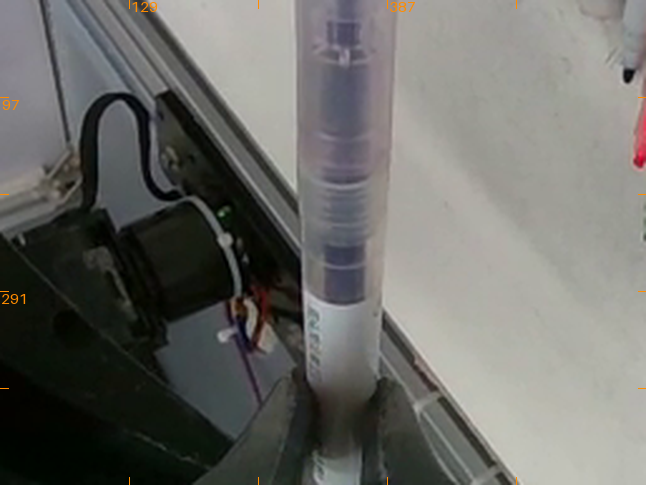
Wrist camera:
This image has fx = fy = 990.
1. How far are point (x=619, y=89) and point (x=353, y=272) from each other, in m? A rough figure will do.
0.17 metres or so.
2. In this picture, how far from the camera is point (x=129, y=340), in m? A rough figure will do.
Roughly 0.51 metres from the viewpoint.
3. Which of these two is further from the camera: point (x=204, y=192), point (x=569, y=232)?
Point (x=204, y=192) is the more distant one.
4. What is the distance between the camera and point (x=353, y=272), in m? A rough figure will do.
The camera is 0.12 metres from point (x=353, y=272).
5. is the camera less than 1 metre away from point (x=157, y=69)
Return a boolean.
true
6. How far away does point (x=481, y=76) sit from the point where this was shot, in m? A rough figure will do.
I'd say 0.32 metres.
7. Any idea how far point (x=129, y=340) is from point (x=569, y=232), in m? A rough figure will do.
Roughly 0.28 metres in a straight line.
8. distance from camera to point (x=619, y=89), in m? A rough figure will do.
The camera is 0.27 metres from point (x=619, y=89).
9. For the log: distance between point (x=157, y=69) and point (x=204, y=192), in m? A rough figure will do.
They're about 0.09 metres apart.
